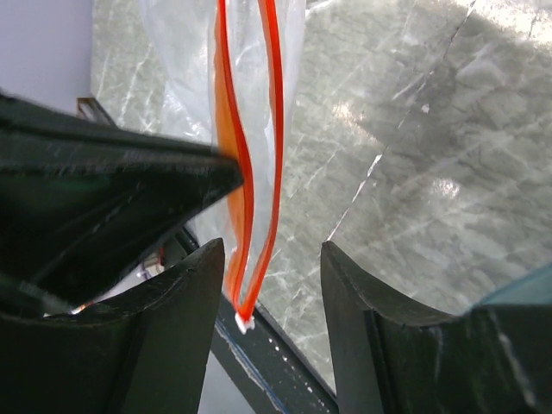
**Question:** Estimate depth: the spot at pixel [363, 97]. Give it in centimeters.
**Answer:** 24

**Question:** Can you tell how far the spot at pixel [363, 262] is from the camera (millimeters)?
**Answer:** 267

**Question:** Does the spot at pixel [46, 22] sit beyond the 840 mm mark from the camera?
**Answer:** No

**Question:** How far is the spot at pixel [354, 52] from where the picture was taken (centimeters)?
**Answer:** 23

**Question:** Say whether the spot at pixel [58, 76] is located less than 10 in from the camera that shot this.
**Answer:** No

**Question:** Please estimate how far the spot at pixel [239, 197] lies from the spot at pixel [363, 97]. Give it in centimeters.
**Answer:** 14

